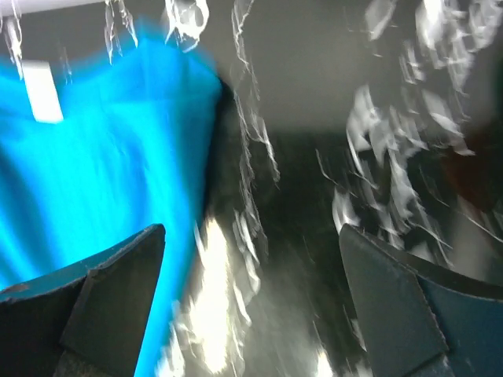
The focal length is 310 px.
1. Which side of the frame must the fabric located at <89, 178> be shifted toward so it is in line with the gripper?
right
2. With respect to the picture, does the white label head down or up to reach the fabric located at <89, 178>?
down
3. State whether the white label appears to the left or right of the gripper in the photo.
left
